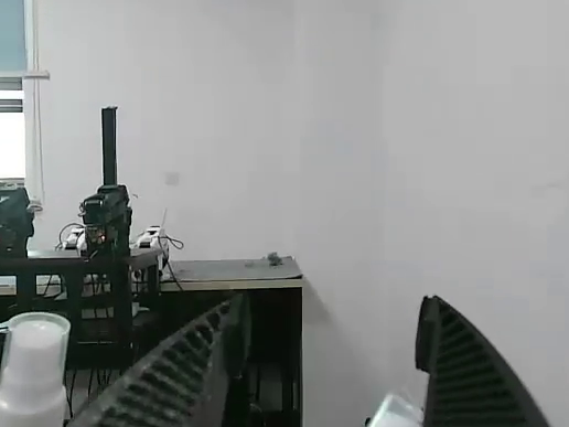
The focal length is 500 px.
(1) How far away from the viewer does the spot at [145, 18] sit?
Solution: It's about 218.5 centimetres away.
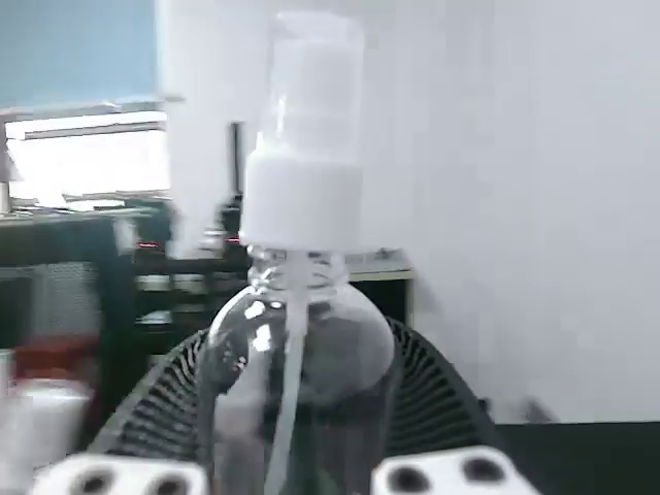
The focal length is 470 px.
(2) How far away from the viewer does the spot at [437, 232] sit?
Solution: It's about 194.9 centimetres away.
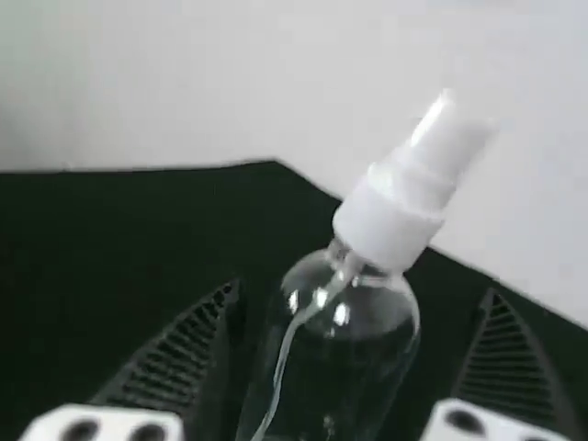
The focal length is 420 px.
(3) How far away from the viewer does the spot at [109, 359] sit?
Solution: It's about 19.5 centimetres away.
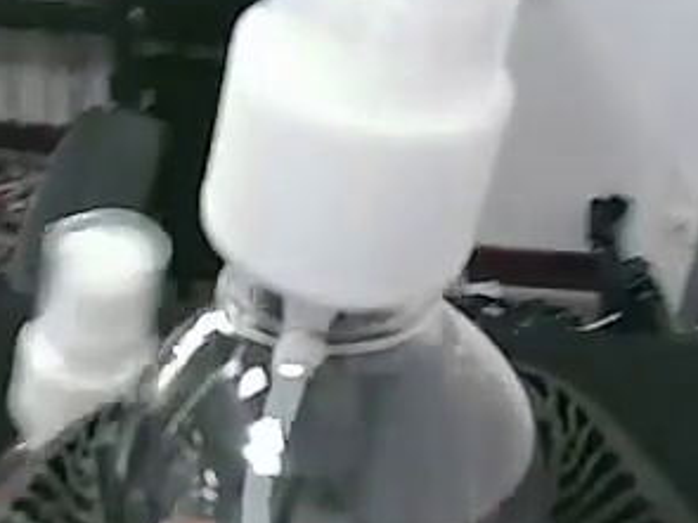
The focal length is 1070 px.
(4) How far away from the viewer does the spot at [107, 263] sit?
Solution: It's about 18.7 centimetres away.
